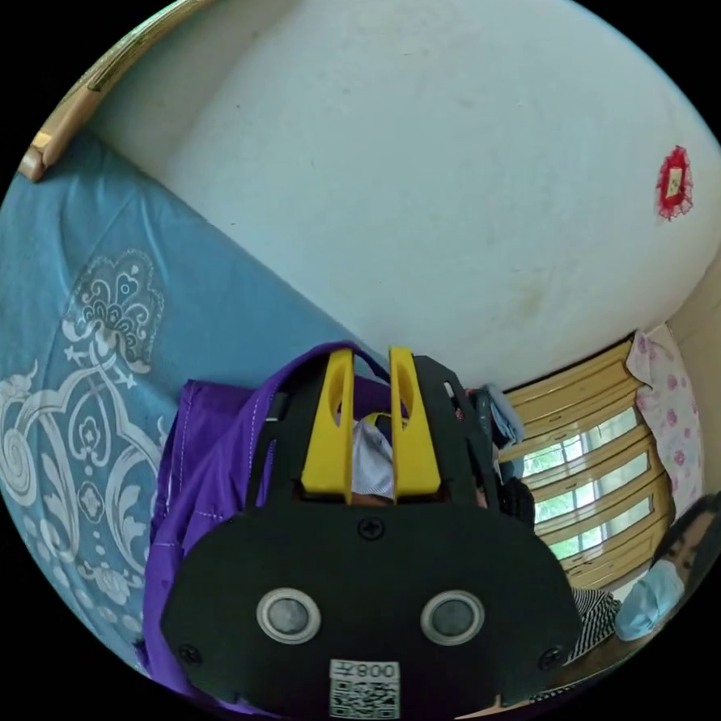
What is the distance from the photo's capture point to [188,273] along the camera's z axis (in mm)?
192

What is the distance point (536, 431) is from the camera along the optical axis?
1327mm

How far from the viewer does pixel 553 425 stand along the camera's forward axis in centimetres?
126.3

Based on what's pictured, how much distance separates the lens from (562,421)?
1232 millimetres

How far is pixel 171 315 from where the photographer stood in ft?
0.55

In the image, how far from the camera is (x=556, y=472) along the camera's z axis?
46.13 inches

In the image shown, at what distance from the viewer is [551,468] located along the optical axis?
121.0cm

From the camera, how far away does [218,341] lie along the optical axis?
0.695ft

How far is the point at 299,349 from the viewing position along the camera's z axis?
324 millimetres
